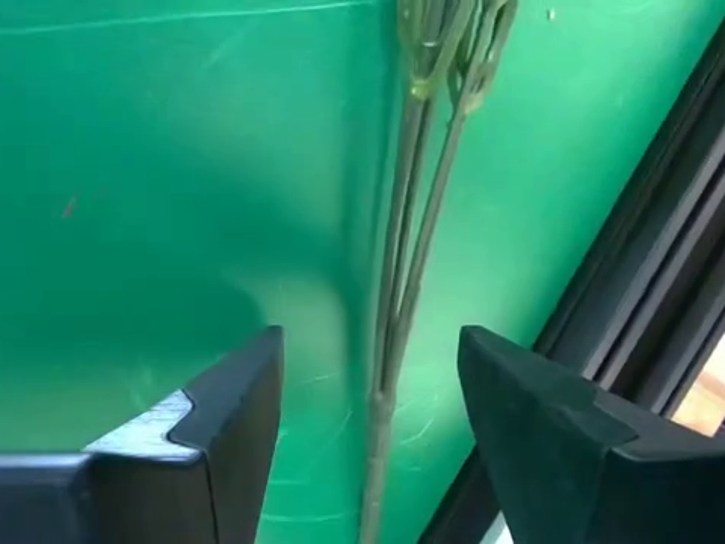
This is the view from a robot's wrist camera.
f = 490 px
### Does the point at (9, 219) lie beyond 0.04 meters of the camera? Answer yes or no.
Yes

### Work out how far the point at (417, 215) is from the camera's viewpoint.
0.128 meters

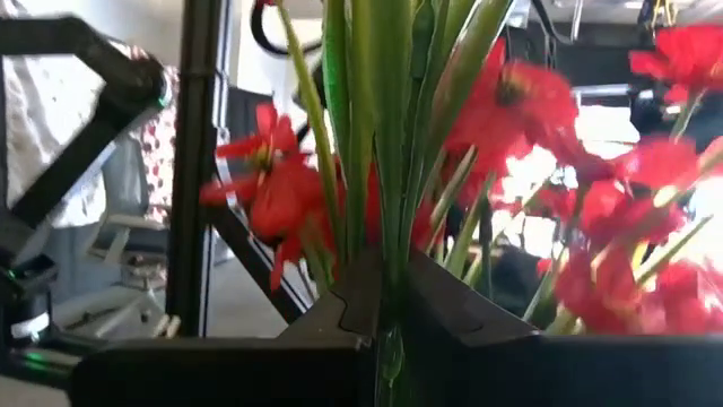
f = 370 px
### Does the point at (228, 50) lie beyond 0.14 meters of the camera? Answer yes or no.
Yes

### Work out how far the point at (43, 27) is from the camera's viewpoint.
0.320 meters

